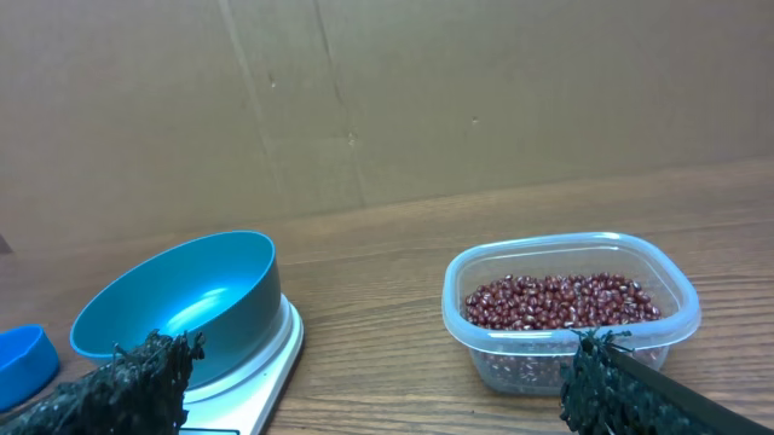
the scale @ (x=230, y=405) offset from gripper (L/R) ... 12.1 centimeters to the left.
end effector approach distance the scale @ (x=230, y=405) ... 14.3 centimeters.
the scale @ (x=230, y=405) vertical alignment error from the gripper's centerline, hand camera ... 19.0 centimeters down.
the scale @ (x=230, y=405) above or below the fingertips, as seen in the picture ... Below.
